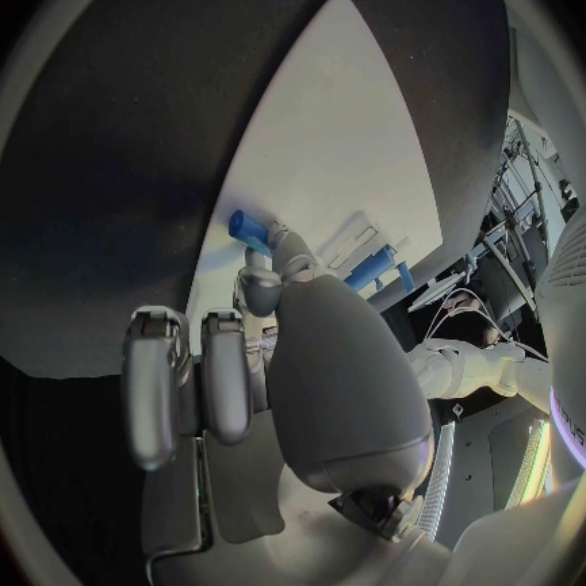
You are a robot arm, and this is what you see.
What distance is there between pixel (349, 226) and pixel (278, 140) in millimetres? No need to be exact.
Taking depth into account, pixel (349, 226) and pixel (278, 140) are 99 millimeters apart.
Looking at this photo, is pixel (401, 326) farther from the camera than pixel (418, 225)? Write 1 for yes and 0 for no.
1
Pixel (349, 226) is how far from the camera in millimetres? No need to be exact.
The photo places pixel (349, 226) at a depth of 157 millimeters.
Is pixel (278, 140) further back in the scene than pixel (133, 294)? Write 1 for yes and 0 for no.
0
